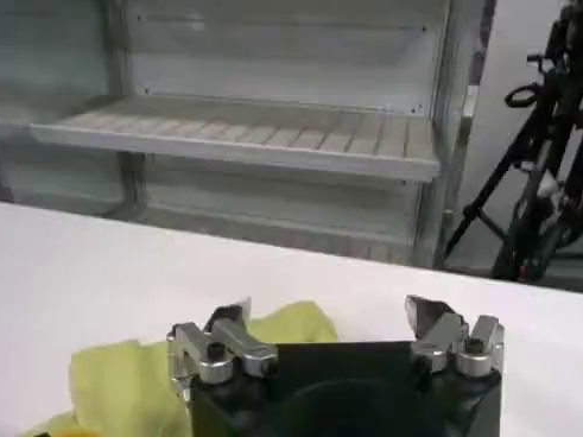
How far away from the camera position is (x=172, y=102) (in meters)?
1.135

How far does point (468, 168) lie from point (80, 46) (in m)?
1.114

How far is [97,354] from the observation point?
9.26 inches

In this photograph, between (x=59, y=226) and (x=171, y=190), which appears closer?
(x=59, y=226)

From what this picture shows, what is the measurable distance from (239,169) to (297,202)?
0.204m

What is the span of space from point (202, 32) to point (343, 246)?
27.92 inches

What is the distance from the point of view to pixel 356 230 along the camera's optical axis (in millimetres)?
1166

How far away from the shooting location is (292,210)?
120.5 centimetres

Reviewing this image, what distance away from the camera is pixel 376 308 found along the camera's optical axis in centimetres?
26.8

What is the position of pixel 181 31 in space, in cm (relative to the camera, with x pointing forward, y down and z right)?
(111.3, -51.3, -30.1)

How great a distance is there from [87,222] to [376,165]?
49.4cm

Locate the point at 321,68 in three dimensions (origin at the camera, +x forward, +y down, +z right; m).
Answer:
(1.040, -0.395, 0.080)

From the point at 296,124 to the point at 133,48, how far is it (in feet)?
1.914

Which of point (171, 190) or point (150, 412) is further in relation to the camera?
point (171, 190)

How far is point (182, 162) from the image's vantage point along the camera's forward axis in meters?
1.264

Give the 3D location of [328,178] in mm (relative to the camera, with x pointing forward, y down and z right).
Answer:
(1135, -114, 108)

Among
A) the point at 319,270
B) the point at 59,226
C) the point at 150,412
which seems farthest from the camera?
the point at 59,226

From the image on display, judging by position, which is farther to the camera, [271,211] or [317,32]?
[271,211]

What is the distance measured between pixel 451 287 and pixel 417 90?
2.705 ft

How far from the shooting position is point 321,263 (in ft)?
1.047

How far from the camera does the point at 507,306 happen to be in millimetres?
266

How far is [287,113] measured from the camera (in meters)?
1.031

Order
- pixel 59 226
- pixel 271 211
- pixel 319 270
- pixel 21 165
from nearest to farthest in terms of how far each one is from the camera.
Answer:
pixel 319 270 → pixel 59 226 → pixel 21 165 → pixel 271 211
